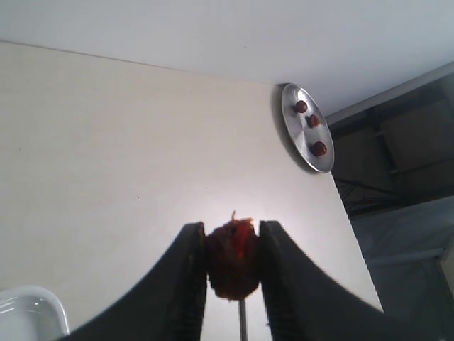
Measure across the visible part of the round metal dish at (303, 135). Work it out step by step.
Actual size ≈ 20.3 cm
Edges: (286, 85), (329, 171)
Size in pixels = √((329 − 286)² + (171 − 85)²) = 96 px
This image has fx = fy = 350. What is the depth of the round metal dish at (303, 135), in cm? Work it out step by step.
Distance = focal length × actual size / size in pixels = 350 × 20.3 / 96 = 74.0 cm
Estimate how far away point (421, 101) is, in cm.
231.2
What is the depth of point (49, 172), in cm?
30.6
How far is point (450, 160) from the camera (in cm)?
309.7
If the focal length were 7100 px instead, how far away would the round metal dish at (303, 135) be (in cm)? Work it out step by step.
Distance = focal length × actual size / size in pixels = 7100 × 20.3 / 96 = 1501.4 cm
